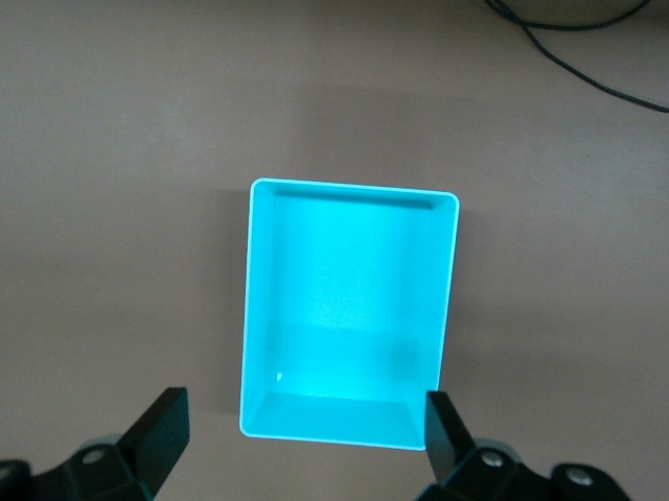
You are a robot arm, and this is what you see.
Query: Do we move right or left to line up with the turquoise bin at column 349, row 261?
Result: right
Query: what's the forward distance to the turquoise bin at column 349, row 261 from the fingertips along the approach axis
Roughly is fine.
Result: about 42 cm
